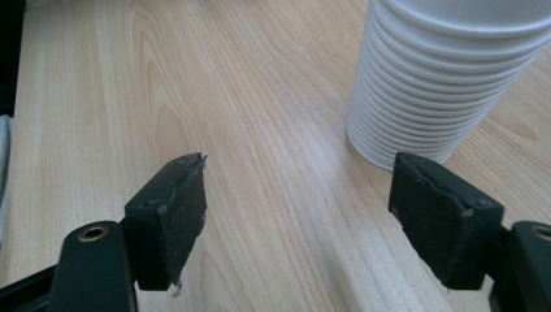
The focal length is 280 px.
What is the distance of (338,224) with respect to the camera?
16.9 cm

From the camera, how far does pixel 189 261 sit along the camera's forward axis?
0.167 m

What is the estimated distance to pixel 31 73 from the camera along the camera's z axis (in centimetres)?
27.1

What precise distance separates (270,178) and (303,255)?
53mm

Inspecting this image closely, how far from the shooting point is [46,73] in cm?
26.9

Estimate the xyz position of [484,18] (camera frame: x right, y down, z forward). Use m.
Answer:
(0.069, -0.045, 0.092)

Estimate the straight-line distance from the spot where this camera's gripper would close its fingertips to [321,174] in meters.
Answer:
0.077

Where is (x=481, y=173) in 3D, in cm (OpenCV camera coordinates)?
(12.9, 1.1, 17.5)

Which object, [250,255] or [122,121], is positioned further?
[122,121]

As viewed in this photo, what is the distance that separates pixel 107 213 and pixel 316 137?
152mm

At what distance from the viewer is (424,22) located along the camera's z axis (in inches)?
3.86

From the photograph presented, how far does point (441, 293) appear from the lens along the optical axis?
14.6 centimetres

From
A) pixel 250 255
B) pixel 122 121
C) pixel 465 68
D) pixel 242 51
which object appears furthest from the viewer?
pixel 242 51

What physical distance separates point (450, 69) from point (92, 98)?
266 millimetres

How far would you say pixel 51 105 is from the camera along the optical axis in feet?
0.808

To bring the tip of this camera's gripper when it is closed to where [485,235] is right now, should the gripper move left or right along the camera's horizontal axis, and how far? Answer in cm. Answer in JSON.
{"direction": "right", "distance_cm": 4.1}

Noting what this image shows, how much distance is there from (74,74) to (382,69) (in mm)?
276

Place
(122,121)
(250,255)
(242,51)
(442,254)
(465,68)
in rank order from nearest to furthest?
(442,254)
(465,68)
(250,255)
(122,121)
(242,51)

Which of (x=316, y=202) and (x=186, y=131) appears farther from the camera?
(x=186, y=131)

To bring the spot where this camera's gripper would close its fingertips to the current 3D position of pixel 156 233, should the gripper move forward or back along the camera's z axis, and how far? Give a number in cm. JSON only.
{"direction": "back", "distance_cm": 4.6}

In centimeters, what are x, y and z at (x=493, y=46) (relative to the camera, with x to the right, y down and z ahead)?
(7.7, -3.9, 9.9)

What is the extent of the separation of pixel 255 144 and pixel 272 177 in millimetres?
29

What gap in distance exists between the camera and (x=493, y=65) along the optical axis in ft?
0.345

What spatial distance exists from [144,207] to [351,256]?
0.418 ft

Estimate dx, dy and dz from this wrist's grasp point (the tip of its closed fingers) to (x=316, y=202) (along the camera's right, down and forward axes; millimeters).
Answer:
(17, 23, 65)

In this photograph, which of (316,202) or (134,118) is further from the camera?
(134,118)

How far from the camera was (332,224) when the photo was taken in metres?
0.170
